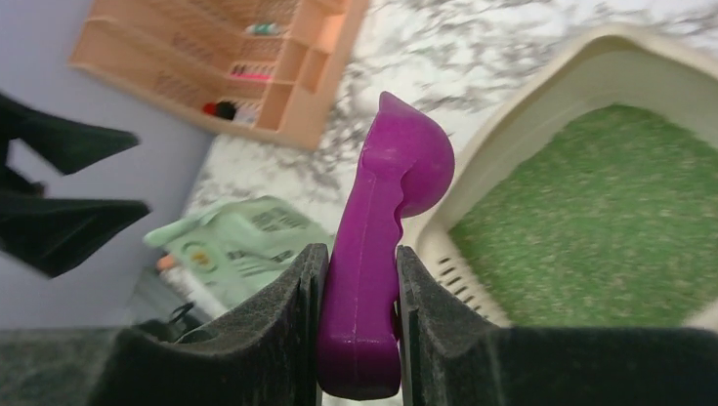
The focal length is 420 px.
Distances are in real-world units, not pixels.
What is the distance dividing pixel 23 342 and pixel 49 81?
849 millimetres

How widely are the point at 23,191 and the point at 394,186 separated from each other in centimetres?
34.9

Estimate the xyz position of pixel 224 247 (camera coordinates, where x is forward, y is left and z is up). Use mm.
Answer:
(481, 150, -50)

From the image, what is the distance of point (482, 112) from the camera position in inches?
22.34

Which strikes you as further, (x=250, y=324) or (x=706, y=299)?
(x=706, y=299)

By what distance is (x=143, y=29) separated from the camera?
0.76 meters

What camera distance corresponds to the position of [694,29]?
44.6 cm

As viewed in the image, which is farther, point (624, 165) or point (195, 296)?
point (195, 296)

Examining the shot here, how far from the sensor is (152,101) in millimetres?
795

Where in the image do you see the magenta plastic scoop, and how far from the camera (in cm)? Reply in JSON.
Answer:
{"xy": [392, 186], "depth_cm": 18.0}

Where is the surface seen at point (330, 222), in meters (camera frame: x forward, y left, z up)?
(0.666, 0.043, -0.030)

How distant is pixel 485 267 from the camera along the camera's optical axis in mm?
496

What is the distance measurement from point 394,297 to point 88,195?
844 millimetres

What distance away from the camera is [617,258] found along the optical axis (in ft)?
1.42

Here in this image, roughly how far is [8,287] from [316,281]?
2.888 feet

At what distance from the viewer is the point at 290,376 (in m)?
0.08

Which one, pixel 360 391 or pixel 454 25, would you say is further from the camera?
pixel 454 25

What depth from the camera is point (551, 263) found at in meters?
0.46
